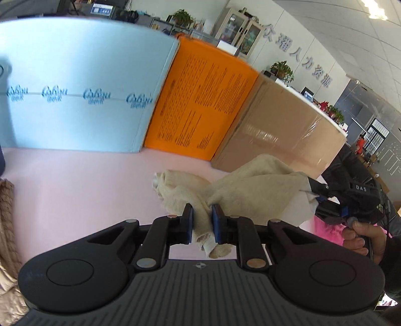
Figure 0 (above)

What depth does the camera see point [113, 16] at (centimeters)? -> 158.4
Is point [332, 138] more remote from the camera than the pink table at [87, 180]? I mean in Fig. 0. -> yes
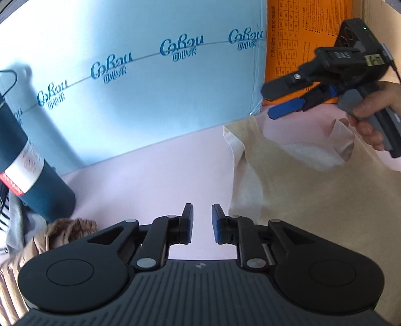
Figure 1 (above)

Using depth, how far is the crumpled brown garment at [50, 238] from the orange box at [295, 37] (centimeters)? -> 42.7
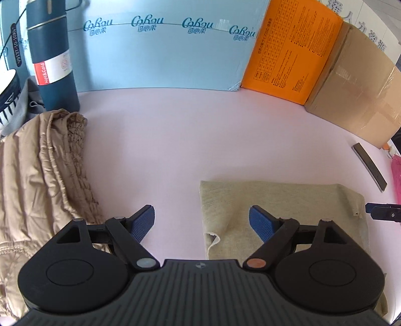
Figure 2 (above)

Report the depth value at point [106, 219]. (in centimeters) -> 18.3
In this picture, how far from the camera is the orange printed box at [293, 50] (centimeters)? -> 34.0
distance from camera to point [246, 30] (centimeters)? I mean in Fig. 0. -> 295.0
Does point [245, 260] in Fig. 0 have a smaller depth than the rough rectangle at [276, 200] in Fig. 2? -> yes
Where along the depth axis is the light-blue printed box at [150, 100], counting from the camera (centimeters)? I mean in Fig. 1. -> 22.4
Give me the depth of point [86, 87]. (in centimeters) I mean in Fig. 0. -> 28.1
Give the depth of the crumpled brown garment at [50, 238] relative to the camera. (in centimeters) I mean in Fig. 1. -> 13.6
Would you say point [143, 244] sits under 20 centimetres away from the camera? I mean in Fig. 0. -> yes
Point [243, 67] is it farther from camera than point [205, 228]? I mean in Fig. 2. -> yes
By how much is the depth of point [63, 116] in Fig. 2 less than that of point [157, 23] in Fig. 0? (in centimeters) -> 260.8
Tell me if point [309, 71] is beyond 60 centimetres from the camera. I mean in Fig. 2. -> no
